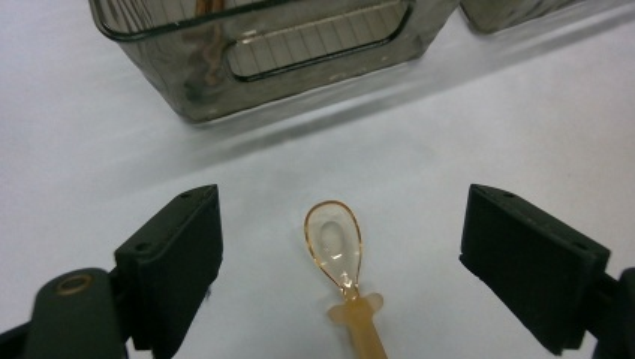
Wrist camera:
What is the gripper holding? The gripper isn't holding anything.
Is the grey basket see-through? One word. Yes
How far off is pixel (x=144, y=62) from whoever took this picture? 4.5in.
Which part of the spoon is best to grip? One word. Handle
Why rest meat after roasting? Resting lets the juices settle back into the meat so that fewer run out when it's cut.
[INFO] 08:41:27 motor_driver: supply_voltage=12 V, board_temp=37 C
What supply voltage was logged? The logged supply voltage was 12 V.
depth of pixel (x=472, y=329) 6.4in.
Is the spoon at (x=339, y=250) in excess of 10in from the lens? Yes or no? No.
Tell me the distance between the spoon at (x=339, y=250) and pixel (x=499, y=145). 4.4in.
